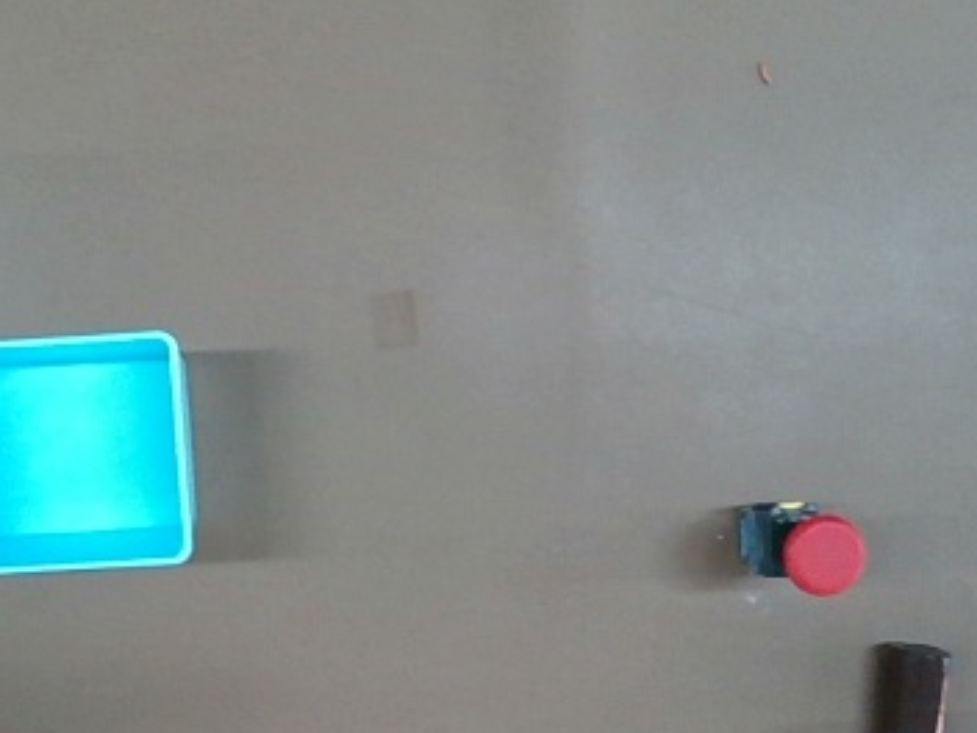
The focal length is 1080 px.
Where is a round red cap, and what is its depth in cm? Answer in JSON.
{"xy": [825, 551], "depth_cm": 49.9}
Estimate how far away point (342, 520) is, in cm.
57.2
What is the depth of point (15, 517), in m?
0.57
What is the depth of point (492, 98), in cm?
55.0
